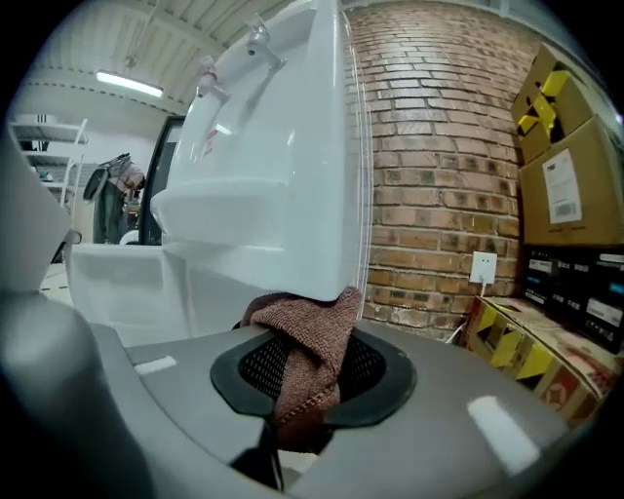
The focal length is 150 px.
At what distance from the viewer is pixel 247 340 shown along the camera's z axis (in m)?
0.064

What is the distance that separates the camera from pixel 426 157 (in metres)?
0.340

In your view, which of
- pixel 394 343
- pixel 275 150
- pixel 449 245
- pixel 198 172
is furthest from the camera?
pixel 449 245

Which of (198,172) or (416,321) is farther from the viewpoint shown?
(416,321)

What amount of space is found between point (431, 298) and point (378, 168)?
0.430 m

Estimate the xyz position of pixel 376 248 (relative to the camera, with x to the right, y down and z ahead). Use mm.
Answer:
(191, 7, 426)

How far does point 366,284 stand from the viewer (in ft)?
1.447

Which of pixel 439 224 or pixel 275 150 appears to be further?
pixel 439 224

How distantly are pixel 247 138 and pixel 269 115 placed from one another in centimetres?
3.3

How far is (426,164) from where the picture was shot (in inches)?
13.50

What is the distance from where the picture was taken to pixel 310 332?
0.074 meters

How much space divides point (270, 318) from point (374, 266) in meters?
0.409

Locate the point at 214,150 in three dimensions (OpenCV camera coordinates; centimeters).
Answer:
(-13.1, -12.6, 15.3)

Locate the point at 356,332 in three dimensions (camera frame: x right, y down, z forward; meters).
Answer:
(0.024, 0.049, 0.074)

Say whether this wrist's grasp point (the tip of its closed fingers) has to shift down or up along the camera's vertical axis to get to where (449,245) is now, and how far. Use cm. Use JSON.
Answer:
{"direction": "up", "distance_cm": 5.5}

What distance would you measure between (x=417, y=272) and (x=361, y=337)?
1.345 feet

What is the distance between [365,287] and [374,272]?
5.6cm

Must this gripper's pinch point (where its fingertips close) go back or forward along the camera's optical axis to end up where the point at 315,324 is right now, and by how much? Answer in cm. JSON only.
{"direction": "back", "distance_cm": 3.0}

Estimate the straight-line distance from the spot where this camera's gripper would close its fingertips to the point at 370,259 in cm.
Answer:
37.7

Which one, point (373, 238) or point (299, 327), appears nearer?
point (299, 327)

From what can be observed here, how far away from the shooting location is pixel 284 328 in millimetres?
76

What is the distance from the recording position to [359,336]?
7.0cm

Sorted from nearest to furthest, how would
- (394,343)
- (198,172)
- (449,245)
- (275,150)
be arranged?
(394,343) → (275,150) → (198,172) → (449,245)

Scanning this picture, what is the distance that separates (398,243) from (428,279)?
0.140m

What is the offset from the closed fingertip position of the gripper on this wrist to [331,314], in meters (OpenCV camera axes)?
(0.018, -0.013, -0.026)

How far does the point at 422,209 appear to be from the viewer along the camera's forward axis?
36.1cm

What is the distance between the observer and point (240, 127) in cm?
13.1
